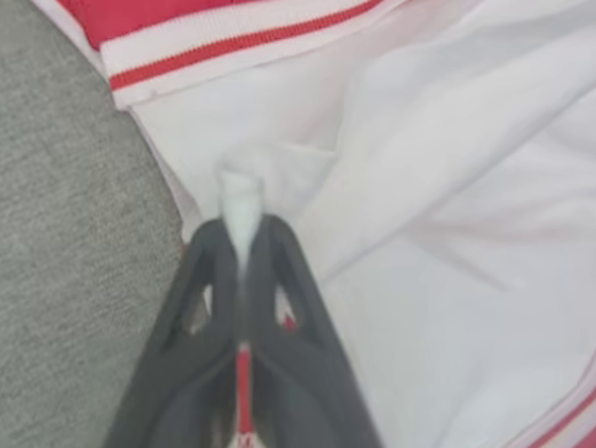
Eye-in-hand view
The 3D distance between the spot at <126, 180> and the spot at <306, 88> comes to 5 cm.
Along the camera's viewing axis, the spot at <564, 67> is 19 cm out.
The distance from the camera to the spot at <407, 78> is 18 cm.
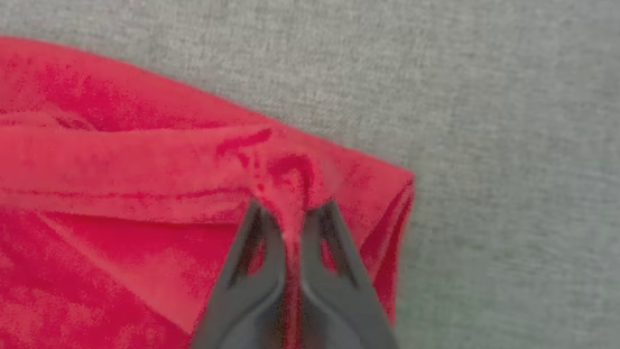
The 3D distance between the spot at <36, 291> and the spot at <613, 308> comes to 15 cm.
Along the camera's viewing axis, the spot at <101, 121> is 14 cm out.
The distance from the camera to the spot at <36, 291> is 14 cm.
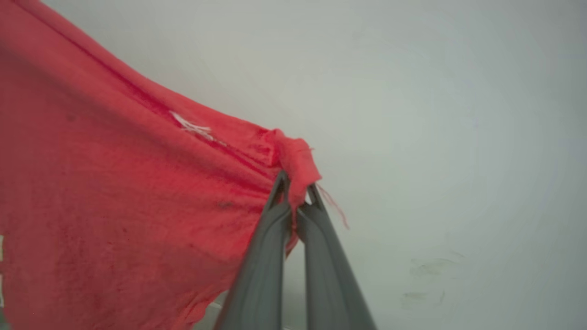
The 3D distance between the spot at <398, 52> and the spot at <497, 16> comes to 12 cm.
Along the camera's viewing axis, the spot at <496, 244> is 39 cm out.
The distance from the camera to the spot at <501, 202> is 35 cm.
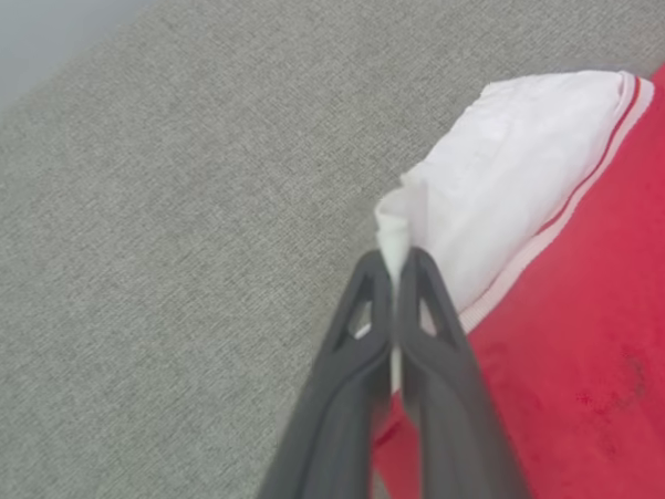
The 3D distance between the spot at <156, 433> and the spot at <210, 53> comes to 18 cm.
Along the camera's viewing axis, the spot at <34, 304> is 25 cm out.
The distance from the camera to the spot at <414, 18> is 26 cm.
